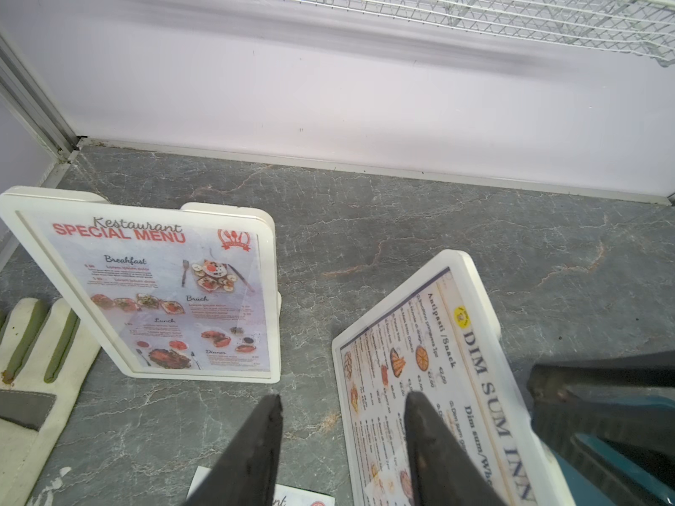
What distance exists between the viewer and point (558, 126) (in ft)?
1.575

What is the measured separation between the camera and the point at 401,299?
8.44 inches

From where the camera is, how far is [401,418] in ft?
0.672

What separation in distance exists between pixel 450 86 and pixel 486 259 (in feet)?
0.843

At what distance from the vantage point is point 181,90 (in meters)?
0.433

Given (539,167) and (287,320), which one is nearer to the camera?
(287,320)

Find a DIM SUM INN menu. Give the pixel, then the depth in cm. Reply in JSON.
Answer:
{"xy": [433, 350], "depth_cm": 18.1}

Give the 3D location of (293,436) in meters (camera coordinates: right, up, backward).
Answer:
(-0.047, -0.185, -0.309)

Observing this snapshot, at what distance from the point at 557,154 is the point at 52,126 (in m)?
0.877

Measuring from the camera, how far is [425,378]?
0.183 meters

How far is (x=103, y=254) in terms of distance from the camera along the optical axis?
198 millimetres

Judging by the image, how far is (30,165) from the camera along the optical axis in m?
0.435

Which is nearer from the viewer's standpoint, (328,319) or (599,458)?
(599,458)

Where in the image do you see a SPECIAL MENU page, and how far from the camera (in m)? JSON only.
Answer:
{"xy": [156, 298], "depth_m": 0.230}

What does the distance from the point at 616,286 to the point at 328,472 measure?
517 millimetres

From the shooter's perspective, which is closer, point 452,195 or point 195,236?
point 195,236

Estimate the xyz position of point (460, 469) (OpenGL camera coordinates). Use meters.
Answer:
(0.027, -0.045, -0.064)

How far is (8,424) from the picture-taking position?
0.279m

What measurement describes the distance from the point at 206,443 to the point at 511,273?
463 millimetres
